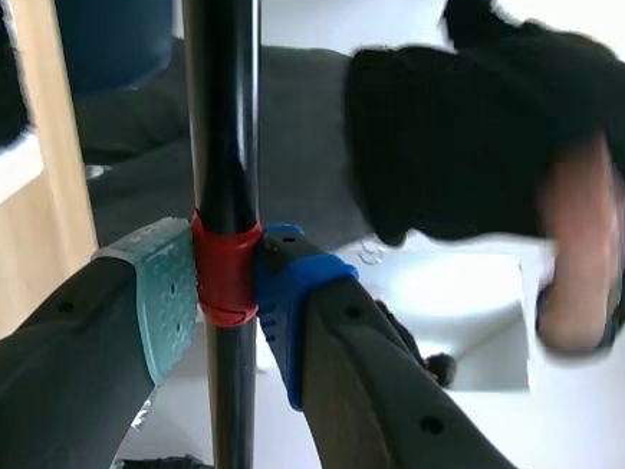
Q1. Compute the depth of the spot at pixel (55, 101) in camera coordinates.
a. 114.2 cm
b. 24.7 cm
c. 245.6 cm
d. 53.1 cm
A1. d

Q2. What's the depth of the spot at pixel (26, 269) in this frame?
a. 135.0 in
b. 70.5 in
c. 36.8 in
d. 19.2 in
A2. d

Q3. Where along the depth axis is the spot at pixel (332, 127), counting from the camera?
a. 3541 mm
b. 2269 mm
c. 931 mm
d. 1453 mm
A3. c

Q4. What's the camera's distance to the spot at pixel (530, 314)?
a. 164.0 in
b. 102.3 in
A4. b

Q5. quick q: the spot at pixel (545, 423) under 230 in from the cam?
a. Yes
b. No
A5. a

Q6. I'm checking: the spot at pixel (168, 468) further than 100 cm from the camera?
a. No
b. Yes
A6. b

